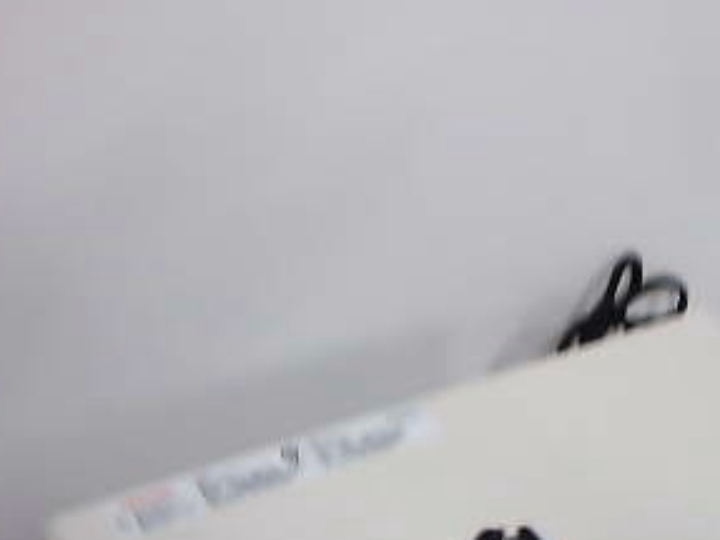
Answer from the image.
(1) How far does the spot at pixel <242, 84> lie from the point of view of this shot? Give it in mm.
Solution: 640 mm.
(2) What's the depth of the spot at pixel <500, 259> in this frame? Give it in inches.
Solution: 30.7 in.
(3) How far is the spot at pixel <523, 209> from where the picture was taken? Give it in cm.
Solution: 76.5 cm.
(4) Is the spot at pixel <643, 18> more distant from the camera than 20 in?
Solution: Yes.
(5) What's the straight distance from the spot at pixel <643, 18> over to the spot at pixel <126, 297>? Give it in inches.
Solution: 14.5 in.
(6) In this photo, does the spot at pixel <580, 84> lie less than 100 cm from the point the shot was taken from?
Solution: Yes.
